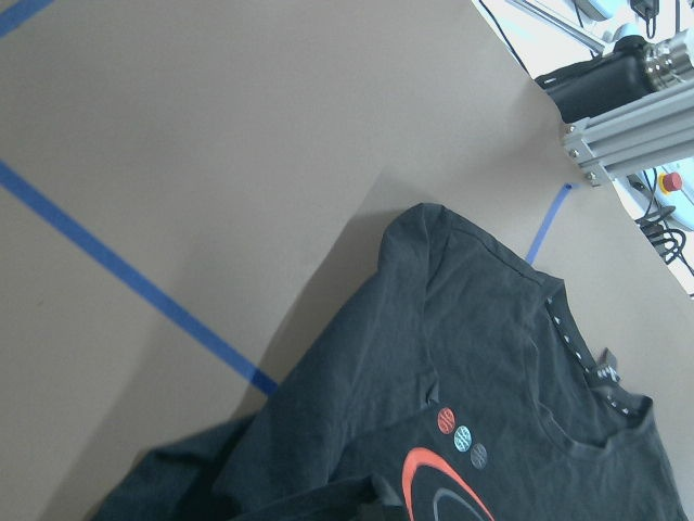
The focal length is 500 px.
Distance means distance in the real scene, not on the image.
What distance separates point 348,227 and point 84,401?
0.672 ft

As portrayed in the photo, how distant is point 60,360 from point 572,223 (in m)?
0.47

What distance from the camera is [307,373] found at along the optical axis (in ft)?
1.03

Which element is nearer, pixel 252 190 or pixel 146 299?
pixel 146 299

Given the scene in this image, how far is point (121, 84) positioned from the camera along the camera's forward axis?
30.7cm

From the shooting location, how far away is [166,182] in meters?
0.31

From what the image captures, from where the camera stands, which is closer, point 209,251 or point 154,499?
point 154,499

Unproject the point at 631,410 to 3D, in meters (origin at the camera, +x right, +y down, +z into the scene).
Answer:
(0.293, 0.152, 0.519)

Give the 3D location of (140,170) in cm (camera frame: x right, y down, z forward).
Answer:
(-12.5, -5.6, 30.6)

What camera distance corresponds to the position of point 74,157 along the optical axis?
287 millimetres

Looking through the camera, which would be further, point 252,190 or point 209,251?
point 252,190

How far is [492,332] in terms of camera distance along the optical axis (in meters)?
0.44

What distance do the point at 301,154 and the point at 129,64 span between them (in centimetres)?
12.3

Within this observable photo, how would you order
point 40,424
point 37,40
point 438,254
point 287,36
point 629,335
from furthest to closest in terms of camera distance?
point 629,335, point 438,254, point 287,36, point 37,40, point 40,424

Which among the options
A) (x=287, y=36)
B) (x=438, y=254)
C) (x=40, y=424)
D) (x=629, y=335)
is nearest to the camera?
(x=40, y=424)

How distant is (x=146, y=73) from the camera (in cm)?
31.6

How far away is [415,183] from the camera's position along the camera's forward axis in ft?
1.37

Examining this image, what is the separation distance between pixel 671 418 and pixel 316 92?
1.726 ft

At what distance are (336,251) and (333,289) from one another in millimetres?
28

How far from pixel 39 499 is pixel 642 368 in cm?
56.1

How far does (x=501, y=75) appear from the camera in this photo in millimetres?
493

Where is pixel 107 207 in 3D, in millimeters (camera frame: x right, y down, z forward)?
(-139, -32, 293)

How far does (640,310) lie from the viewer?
1.843 ft
